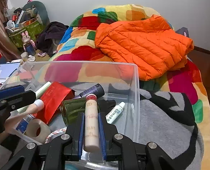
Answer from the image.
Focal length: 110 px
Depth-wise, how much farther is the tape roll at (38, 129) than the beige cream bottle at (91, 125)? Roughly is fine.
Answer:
Just about 52 millimeters.
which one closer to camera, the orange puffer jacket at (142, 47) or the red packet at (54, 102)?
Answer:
The red packet, by the look of it.
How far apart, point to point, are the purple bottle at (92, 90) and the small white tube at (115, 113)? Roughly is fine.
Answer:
approx 60 millimeters
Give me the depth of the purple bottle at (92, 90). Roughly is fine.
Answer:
Its depth is about 204 millimeters.
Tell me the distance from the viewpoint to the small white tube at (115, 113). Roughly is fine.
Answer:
Around 183 millimeters.
